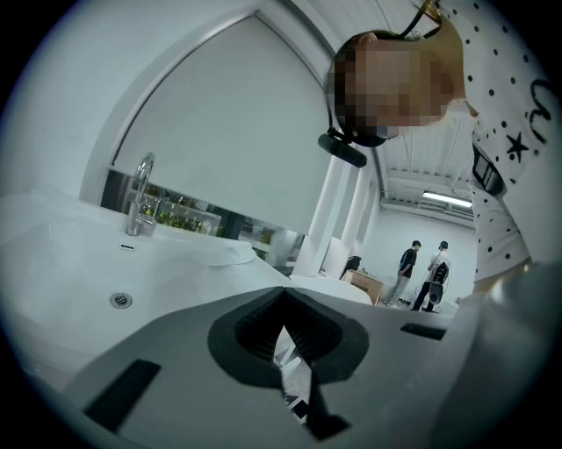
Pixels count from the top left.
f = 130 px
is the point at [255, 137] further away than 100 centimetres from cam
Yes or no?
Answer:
No
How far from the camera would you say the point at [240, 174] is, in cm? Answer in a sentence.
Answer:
The z-distance from the camera to the point at [240, 174] is 73.4 centimetres.
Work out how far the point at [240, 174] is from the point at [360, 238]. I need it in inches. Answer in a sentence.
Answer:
The distance from the point at [240, 174] to the point at [360, 238] is 107.7 inches.
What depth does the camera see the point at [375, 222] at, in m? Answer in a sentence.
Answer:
The point at [375, 222] lies at roughly 3.157 metres from the camera.
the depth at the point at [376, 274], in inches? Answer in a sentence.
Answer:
Measured from the camera, the point at [376, 274] is 122.2 inches away.
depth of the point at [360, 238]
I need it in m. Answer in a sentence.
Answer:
The point at [360, 238] is at a depth of 2.573 metres.
